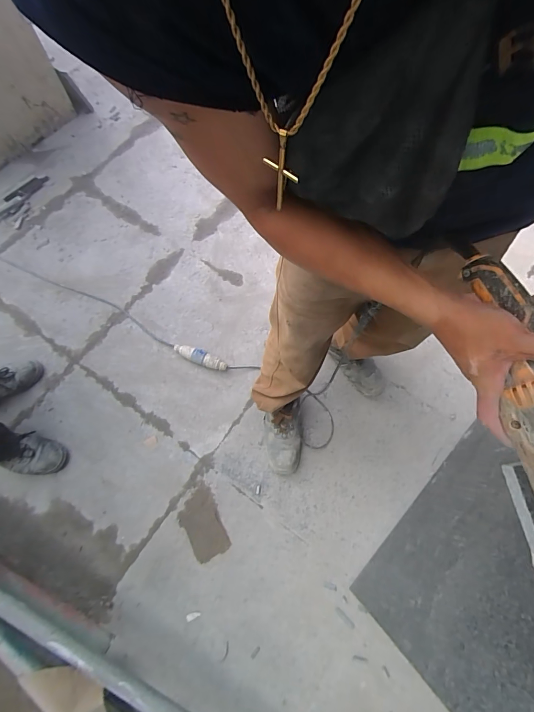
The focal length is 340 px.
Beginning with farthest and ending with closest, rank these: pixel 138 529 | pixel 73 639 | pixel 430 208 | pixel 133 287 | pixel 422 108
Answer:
pixel 133 287 > pixel 138 529 > pixel 73 639 > pixel 430 208 > pixel 422 108

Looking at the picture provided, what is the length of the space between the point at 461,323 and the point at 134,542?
1.074 meters

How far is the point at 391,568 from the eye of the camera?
0.871m

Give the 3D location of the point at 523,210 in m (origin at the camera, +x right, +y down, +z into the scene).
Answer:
(0.333, -0.189, 0.436)

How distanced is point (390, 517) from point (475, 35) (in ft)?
3.594

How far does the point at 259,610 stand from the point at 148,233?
1348mm

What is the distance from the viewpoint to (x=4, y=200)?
51.36 inches

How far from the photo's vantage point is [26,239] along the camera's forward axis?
128.1 cm

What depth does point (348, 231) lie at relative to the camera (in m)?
0.343

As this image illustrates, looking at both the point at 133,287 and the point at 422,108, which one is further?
the point at 133,287

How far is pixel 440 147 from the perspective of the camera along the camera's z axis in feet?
0.695

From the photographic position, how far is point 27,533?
101.2 centimetres

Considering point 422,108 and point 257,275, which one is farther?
point 257,275

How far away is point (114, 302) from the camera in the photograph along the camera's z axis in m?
1.246

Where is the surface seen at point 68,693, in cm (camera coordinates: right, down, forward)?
(-44.7, 76.0, 75.7)

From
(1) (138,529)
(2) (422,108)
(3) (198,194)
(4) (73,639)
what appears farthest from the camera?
(3) (198,194)

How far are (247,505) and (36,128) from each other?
167.1 cm

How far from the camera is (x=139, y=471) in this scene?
106.4 centimetres

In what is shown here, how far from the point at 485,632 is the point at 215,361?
0.918m

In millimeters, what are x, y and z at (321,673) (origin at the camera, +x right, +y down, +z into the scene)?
(143, 833, 879)

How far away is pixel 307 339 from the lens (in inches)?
25.35

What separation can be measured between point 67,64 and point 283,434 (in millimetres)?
1871
